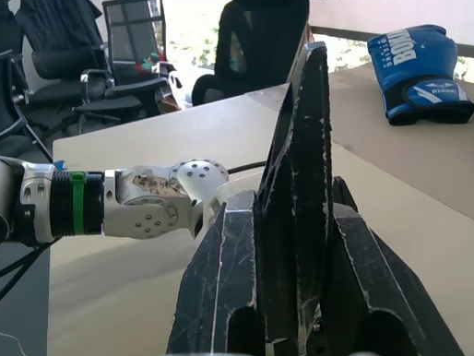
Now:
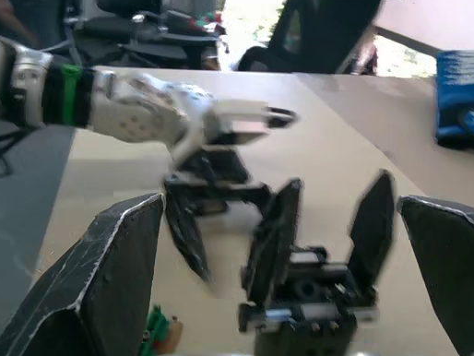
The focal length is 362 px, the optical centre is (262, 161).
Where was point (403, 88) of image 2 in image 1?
[348, 79]
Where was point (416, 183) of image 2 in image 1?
[383, 169]
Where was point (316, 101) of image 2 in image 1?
[272, 115]
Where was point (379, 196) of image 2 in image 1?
hidden
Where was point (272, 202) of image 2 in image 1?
moved
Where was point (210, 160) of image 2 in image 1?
moved
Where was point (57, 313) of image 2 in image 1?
on the gripper
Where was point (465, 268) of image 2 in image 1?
on the gripper
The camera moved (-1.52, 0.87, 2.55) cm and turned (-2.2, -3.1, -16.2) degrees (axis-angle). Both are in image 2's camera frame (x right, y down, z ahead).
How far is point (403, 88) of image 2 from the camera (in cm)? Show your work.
Same point in image 1: (348, 79)
Lens distortion: small
Corrected for the turn = (348, 79) rotated by (2.2, 3.1, 16.2) degrees = (392, 94)
Disparity in x = 392 - 403 = -11 px
Pixels from centre = 392 - 262 = 130 px
Depth = (focal length * move right - pixels from centre * move ahead) / disparity = (362 * (-1.52) - 130 * 2.55) / (-11) = (-550.24 - 331.5) / (-11) = -881.74 / (-11) = 80.2 cm
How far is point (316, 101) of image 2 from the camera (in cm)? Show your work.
Same point in image 1: (272, 115)
Lens distortion: small
Corrected for the turn = (272, 115) rotated by (2.2, 3.1, 16.2) degrees = (306, 108)
Disparity in x = 306 - 316 = -10 px
Pixels from centre = 306 - 262 = 44 px
Depth = (focal length * move right - pixels from centre * move ahead) / disparity = (362 * (-1.52) - 44 * 2.55) / (-10) = (-550.24 - 112.2) / (-10) = -662.44 / (-10) = 66.2 cm
